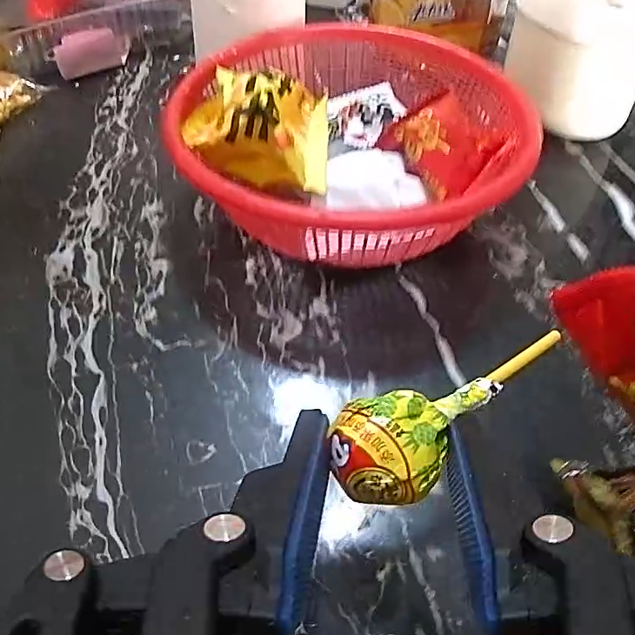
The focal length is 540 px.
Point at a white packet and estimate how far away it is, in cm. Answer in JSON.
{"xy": [376, 188], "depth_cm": 24.3}
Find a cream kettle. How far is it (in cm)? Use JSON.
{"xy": [585, 49], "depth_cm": 28.0}
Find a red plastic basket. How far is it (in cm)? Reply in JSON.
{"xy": [297, 232], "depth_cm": 20.5}
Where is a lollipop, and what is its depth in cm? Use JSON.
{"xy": [394, 449], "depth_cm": 10.6}
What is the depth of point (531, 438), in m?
0.202
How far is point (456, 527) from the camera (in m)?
0.177
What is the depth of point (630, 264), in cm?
27.2
